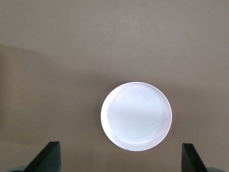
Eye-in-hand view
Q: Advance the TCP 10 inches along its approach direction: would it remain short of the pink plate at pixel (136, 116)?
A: yes
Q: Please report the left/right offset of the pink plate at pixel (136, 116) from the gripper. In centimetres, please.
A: 1.3 centimetres to the right
